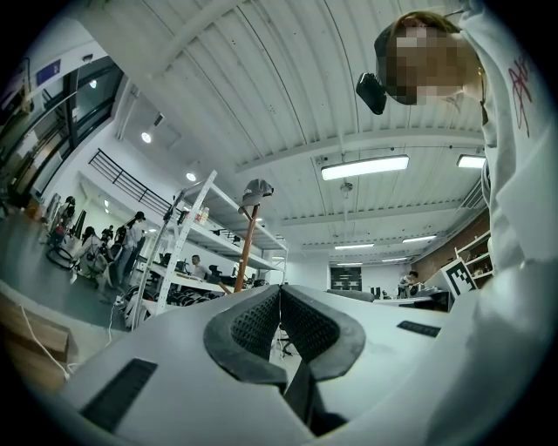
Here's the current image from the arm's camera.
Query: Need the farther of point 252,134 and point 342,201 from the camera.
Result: point 342,201
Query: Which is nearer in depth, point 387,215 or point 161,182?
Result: point 387,215
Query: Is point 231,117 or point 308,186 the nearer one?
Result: point 231,117
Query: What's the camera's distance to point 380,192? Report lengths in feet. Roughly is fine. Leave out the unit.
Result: 7
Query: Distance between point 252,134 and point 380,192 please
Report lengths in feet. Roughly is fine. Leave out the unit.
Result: 8
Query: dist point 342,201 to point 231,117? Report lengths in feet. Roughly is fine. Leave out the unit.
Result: 8
